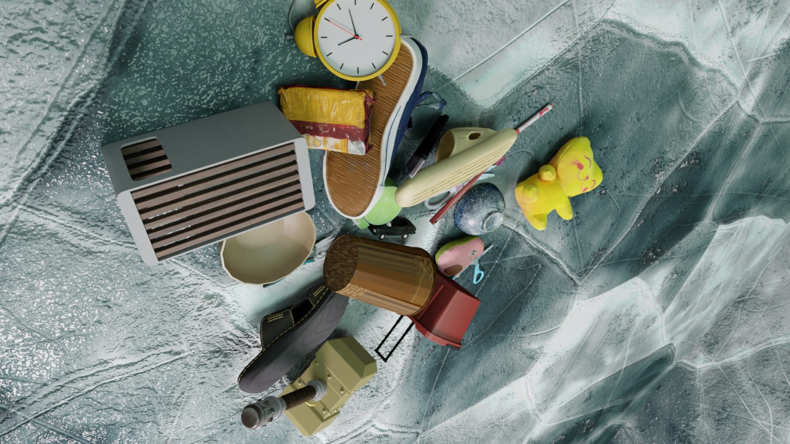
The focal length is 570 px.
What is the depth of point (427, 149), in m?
0.891
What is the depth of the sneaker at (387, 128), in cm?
87.0
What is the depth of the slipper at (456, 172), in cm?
97.2
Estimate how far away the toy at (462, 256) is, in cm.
116.6
